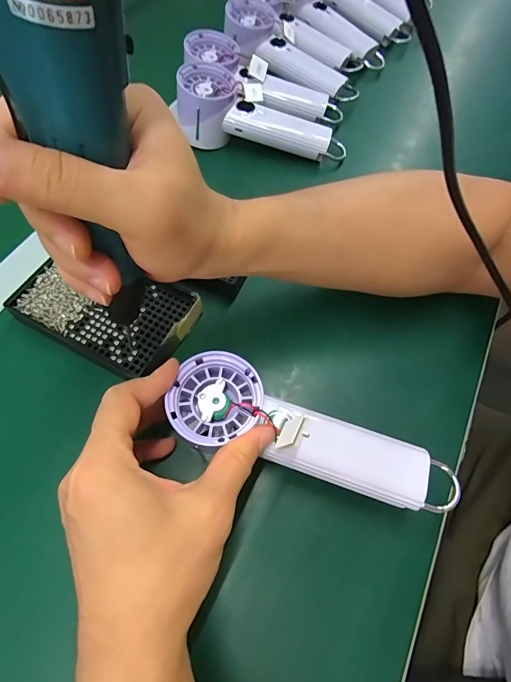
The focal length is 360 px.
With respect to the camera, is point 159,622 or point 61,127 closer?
point 61,127

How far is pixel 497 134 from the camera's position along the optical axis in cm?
65.6

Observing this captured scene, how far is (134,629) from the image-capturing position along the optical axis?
6.07 inches

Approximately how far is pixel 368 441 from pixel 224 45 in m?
0.466

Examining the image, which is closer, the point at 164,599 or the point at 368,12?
the point at 164,599

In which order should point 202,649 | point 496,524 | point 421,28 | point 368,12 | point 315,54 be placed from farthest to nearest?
1. point 368,12
2. point 315,54
3. point 496,524
4. point 202,649
5. point 421,28

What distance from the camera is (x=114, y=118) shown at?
0.468 feet

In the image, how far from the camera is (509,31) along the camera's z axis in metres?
0.575

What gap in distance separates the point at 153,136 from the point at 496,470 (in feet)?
1.484

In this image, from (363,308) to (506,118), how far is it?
565 mm

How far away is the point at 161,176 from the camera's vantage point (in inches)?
6.03

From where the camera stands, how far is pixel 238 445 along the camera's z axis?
214 millimetres

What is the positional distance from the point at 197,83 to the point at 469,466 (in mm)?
515

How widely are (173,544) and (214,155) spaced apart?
1.353 ft

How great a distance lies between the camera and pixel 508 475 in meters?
0.391

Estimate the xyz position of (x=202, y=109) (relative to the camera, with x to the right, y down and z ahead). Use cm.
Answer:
(-5.6, -24.3, 38.1)

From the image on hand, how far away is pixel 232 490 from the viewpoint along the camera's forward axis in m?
0.196

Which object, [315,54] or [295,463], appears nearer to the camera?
[295,463]

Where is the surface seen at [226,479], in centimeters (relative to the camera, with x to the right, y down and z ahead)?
(-1.6, 7.6, 19.9)

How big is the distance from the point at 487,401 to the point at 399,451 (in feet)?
2.918

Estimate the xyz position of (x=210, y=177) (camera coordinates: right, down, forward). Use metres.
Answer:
(-0.056, -0.202, 0.450)

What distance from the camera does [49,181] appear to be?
0.131 metres

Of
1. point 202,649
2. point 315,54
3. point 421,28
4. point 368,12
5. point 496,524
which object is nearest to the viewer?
point 421,28
